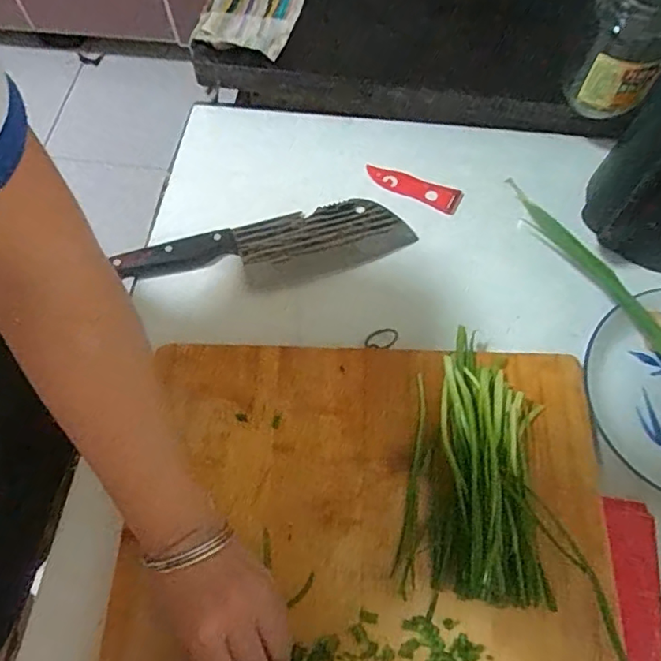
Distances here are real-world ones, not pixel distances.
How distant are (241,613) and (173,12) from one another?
5.188 feet

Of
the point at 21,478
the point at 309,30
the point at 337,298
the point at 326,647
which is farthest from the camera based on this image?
the point at 309,30

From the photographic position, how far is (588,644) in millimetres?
388

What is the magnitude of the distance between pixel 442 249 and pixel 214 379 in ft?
0.846

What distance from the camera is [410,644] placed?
394 millimetres

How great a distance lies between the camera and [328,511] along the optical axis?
43.2 cm

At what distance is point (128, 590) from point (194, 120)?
0.503 metres

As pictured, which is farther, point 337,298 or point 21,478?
point 337,298

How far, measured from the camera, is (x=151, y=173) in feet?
5.271

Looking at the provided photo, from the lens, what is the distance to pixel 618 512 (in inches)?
17.41

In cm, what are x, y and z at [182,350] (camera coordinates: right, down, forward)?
(-13.0, 1.8, 48.9)

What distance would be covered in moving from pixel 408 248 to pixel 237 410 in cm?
23.3

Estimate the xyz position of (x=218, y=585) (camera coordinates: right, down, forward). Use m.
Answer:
(-0.072, 0.164, 0.357)

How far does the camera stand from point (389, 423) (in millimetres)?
459

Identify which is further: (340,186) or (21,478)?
(340,186)

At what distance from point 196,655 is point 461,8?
72.4 centimetres

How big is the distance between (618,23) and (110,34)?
157.2 centimetres

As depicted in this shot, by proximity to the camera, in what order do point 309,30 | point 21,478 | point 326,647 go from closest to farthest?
point 326,647 → point 21,478 → point 309,30

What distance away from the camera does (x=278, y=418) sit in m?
0.465

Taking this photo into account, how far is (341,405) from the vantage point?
0.469 metres

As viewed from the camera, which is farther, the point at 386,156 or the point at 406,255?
the point at 386,156

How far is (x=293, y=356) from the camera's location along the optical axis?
48.4cm

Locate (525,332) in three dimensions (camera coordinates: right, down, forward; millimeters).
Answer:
(181, 2, 515)
